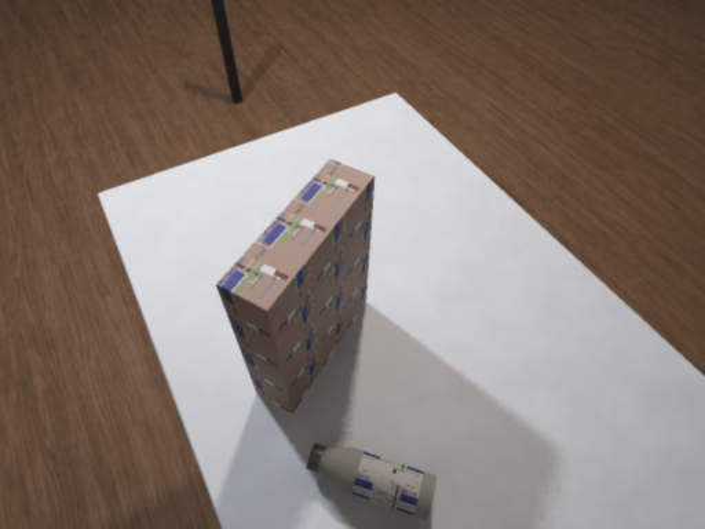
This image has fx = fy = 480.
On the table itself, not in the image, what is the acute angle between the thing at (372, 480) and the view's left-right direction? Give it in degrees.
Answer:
18 deg
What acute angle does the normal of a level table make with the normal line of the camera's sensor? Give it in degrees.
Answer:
37 deg
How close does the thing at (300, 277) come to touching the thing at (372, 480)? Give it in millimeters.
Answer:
54 mm
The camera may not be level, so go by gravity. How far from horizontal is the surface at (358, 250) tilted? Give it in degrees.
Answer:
90 deg
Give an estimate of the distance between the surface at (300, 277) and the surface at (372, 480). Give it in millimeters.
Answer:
243 mm
